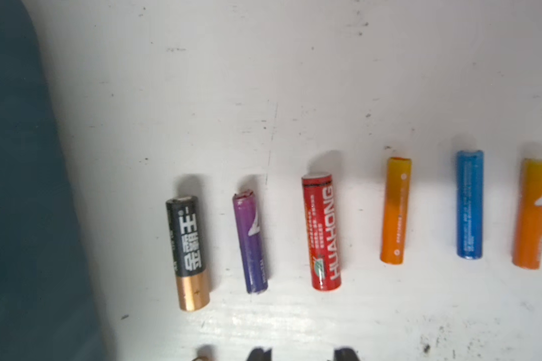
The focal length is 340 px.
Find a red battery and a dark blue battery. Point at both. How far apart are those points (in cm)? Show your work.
Red battery: pixel (317, 182), depth: about 13.7 cm
Dark blue battery: pixel (467, 158), depth: about 13.6 cm
Difference in the image plane: about 6.1 cm
Depth difference = 13.7 - 13.6 = 0.1 cm
Total distance = sqrt(difference in the image plane^2 + depth difference^2) = sqrt(6.1^2 + 0.1^2) = 6.1 cm
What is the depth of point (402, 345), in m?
0.158
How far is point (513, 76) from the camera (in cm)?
13.7
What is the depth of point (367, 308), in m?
0.157
